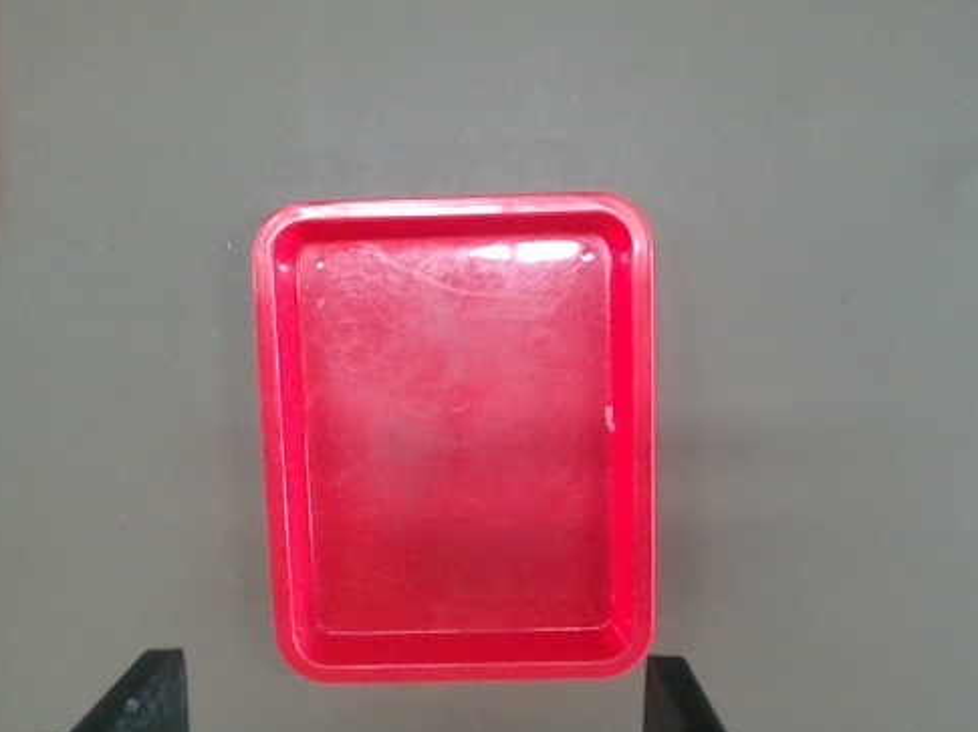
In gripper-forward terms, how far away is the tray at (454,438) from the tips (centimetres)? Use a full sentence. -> In the gripper's forward direction, the gap from the tips to the tray measures 39.5 cm.
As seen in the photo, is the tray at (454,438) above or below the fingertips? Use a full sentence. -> In the photo, the tray at (454,438) is above the fingertips.
